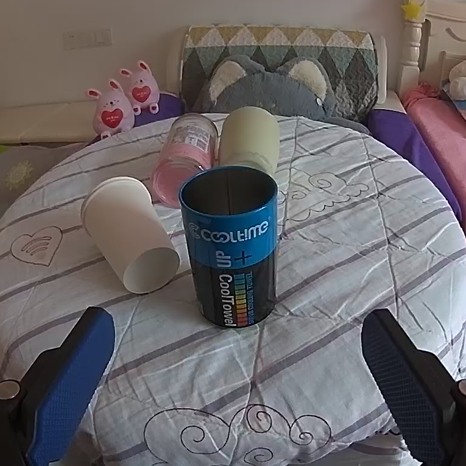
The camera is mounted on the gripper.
Input: Before I do anything, I need to know how wide the blue tin is. A rough figure will do. Tell me briefly.
Output: Probably around 6 centimetres.
Input: Tell me which of the white cup at (131, 234) and the blue tin is more distant from the lens. Tell me briefly.
Output: I think the white cup.
Input: Please estimate the real-world length of the white cup at (131, 234), taking its longest visible dimension. A rough figure will do. Tell me briefly.
Output: 11 centimetres or so.
Input: distance camera the green cup at (250, 146)
A rough figure will do. Tell me briefly.
Output: Maybe 42 centimetres.
Input: From this vantage point, how far off is the pink jar? A rough figure will do. Tell me briefly.
Output: Around 40 centimetres.
Input: How far does the blue tin extend at its longest? A rough figure will do. Tell me briefly.
Output: Looks like 12 centimetres.
Input: How far is the round counter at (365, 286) from me, looking through this camera? A rough figure will do. Tell me briefly.
Output: Roughly 31 centimetres from the viewpoint.
